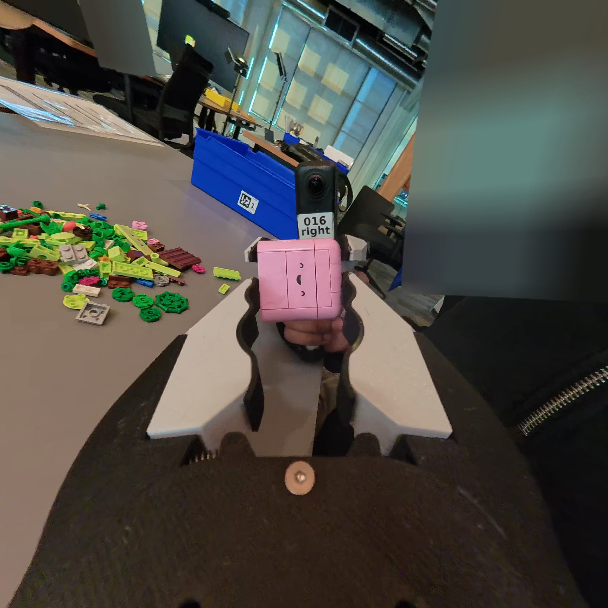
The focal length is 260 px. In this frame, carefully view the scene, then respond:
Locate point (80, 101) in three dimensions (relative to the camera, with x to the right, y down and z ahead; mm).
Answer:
(-535, -486, 611)

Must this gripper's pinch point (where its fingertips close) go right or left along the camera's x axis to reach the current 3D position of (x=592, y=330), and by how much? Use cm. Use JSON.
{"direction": "right", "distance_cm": 16.4}

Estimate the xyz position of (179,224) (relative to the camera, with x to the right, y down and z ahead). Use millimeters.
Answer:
(-185, -118, 380)

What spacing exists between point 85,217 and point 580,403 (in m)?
0.434

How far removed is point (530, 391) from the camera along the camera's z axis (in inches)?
6.35

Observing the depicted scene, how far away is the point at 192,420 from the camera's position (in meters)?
0.064

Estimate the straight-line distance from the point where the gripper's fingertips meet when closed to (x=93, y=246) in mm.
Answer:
219

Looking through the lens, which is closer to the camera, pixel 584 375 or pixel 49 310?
pixel 584 375

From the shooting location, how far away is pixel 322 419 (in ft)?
0.803

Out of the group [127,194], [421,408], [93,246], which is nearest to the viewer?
[421,408]

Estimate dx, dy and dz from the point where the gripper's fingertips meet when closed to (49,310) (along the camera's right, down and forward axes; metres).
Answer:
(-0.186, 0.019, 0.034)

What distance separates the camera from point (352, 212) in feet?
8.758

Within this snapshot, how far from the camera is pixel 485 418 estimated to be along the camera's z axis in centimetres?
6.5

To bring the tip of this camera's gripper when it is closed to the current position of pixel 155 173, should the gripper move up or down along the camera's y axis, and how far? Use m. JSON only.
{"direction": "up", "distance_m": 0.236}

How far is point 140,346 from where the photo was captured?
199 mm

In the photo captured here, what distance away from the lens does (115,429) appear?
6.2 cm

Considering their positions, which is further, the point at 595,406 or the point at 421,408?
the point at 595,406

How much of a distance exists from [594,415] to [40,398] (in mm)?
300

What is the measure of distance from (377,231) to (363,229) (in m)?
0.132

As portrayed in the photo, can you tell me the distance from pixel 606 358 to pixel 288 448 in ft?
0.651

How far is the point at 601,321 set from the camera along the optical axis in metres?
0.144

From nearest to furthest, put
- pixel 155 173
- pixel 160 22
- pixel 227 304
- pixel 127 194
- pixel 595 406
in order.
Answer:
1. pixel 227 304
2. pixel 595 406
3. pixel 127 194
4. pixel 155 173
5. pixel 160 22

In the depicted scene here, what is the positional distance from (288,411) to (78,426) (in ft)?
0.450

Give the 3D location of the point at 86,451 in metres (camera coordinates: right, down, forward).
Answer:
(-0.049, 0.033, 0.058)

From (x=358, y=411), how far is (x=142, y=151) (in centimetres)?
69.8

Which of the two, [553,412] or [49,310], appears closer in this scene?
[553,412]

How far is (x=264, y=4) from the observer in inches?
193.74
